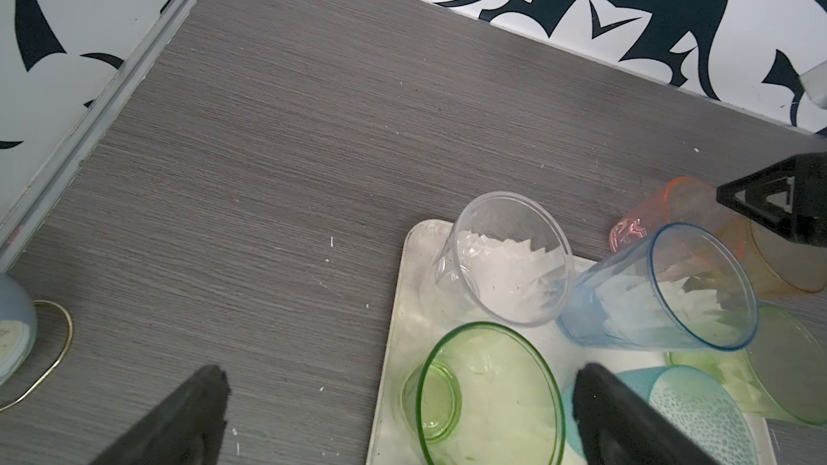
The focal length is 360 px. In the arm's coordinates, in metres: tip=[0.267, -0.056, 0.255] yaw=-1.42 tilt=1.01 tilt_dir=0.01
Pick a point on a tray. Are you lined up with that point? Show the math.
Tray: pixel (393, 458)
Where the gripper would land if it went straight down: (332, 400)
Offset right in the picture ≈ 0.051 m
Offset up in the picture ≈ -0.037 m
Picture right, in the arm's axes = (cos(yaw), sin(yaw)) = (cos(-1.42), sin(-1.42)) = (0.150, -0.989)
Picture up, in the arm's axes = (-sin(yaw), cos(yaw)) = (0.989, 0.150)
Move = offset right × picture right + offset up × picture up = 0.051 × (0.150, -0.989) + (-0.037) × (0.989, 0.150) = (-0.029, -0.056) m
Target = tip + move = (0.267, -0.056) + (-0.029, -0.056) = (0.238, -0.112) m
Length of the move = √((-0.029)² + (-0.056)²) = 0.063 m
Lined up (within 0.02 m)? 0.063 ≥ 0.02, so no
